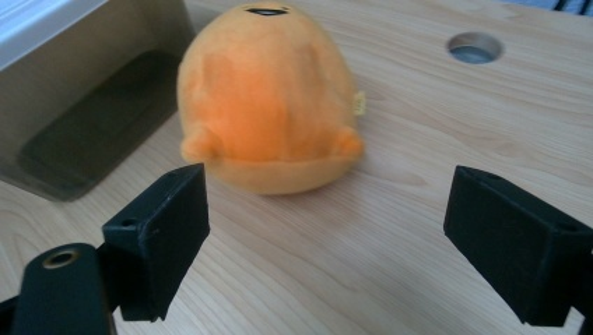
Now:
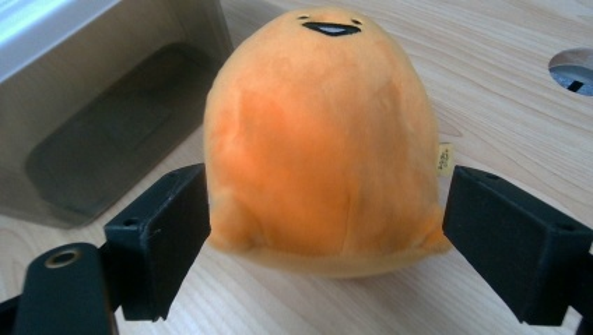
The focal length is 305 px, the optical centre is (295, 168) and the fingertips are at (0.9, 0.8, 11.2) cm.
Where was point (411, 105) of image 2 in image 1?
[329, 62]
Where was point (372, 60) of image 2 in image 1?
[295, 30]
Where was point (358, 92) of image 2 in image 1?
[284, 47]
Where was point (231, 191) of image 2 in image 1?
[199, 123]
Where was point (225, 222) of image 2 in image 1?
[196, 140]
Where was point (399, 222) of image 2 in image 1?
[319, 133]
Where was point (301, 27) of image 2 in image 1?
[244, 11]
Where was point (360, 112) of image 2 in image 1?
[285, 59]
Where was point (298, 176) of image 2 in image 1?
[244, 104]
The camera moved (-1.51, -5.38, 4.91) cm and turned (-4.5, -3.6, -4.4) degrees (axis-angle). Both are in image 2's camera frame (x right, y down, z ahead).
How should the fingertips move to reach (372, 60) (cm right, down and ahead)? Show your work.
Match in image 1: (295, 30)
Lens distortion: small
Without the rotation = (295, 30) rotated by (4.5, 3.6, 4.4) degrees = (327, 1)
Shift in y = 1 - 60 = -59 px
Pixels from centre = 1 - 168 = -167 px
Depth = (focal length × move down - pixels from centre × move ahead) / shift = (305 × (-5.38) - (-167) × 4.91) / (-59) = (-1640.9 - (-819.97)) / (-59) = -820.93 / (-59) = 13.9 cm
Right of the camera = (x - centre x) × depth / focal length = (372 - 295) × 13.9 / 305 = 3.5 cm
Down from the camera = (y - centre y) × depth / focal length = (60 - 168) × 13.9 / 305 = -4.9 cm
From the fingertips = (right, down, depth) - fingertips = (3.5, -4.9, 13.9) - (0.9, 0.8, 11.2) = (2.6, -5.7, 2.7) cm
Is that point where the fingertips would close? no
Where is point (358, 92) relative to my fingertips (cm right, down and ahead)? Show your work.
Match in image 1: (284, 47)
Lens distortion: small
Without the rotation = (284, 47) rotated by (4.5, 3.6, 4.4) degrees = (314, 18)
Shift in y = 18 - 92 = -74 px
Pixels from centre = 18 - 168 = -150 px
Depth = (focal length × move down - pixels from centre × move ahead) / shift = (305 × (-5.38) - (-150) × 4.91) / (-74) = (-1640.9 - (-736.5)) / (-74) = -904.4 / (-74) = 12.2 cm
Right of the camera = (x - centre x) × depth / focal length = (358 - 295) × 12.2 / 305 = 2.5 cm
Down from the camera = (y - centre y) × depth / focal length = (92 - 168) × 12.2 / 305 = -3.0 cm
From the fingertips = (right, down, depth) - fingertips = (2.5, -3.0, 12.2) - (0.9, 0.8, 11.2) = (1.6, -3.8, 1.0) cm
Is that point where the fingertips would close? no
